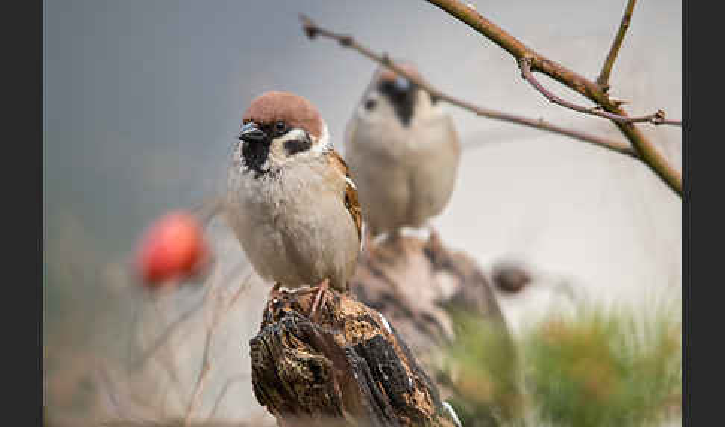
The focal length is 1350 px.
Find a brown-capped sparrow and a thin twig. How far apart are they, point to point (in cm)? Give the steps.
Brown-capped sparrow: pixel (293, 196), depth ≈ 54.8 cm
Thin twig: pixel (458, 102), depth ≈ 56.0 cm
Offset in the image plane ≈ 7.9 cm
Depth offset = 56.0 - 54.8 = 1.2 cm
Straight-line distance = √(offset in the image plane² + depth offset²) = √(7.9² + 1.2²) = 8.0 cm
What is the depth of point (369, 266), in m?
0.816
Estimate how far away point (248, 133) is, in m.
0.527
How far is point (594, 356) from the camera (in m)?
0.414
